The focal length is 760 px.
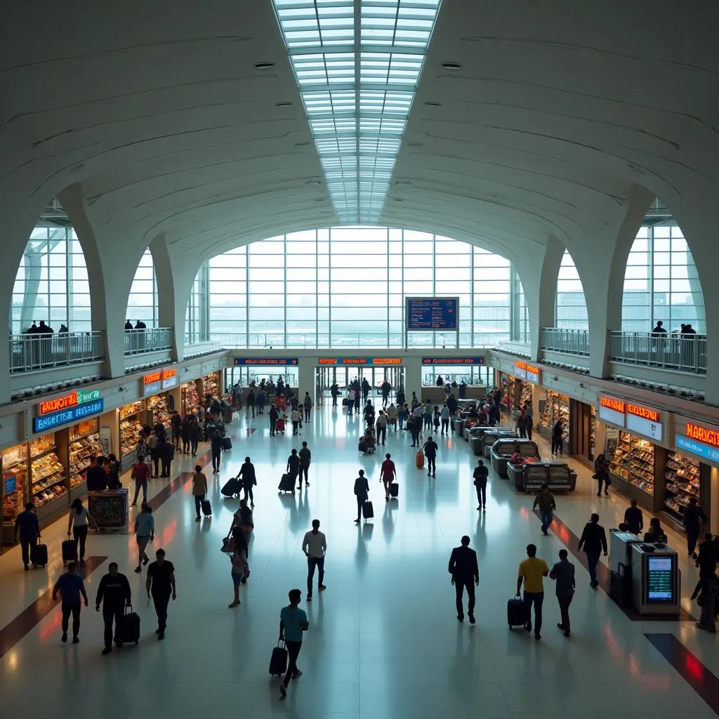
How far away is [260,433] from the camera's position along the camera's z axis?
93.8 ft

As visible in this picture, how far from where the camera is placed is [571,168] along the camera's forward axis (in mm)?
16062

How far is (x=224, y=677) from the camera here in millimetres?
8195

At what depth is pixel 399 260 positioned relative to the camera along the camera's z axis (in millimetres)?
41656

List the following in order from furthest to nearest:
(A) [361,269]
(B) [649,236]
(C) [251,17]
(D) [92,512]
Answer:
(A) [361,269]
(B) [649,236]
(D) [92,512]
(C) [251,17]

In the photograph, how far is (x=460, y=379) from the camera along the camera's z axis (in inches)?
1666

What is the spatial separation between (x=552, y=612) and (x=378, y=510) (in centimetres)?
632

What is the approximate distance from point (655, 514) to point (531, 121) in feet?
28.9

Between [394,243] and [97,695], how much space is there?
35.5m

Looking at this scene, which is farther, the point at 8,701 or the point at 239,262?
the point at 239,262

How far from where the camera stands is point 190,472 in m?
20.6

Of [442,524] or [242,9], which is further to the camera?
[442,524]

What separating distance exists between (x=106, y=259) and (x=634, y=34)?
13.9 m

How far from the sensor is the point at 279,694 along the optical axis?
305 inches

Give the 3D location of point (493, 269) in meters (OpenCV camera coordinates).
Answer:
(7.36, -4.94, 41.53)

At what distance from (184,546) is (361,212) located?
22103 mm

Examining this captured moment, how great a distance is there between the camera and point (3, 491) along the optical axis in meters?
13.6

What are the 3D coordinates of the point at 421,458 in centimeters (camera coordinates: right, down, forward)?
(171, 273, 2084)

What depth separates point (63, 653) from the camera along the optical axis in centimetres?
886

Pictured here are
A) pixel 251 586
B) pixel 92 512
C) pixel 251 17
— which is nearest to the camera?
pixel 251 17

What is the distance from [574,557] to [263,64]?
9328mm

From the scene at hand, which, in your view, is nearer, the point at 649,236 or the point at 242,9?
the point at 242,9

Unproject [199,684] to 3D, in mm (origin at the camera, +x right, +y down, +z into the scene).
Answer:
(-1700, 3440, 8039)
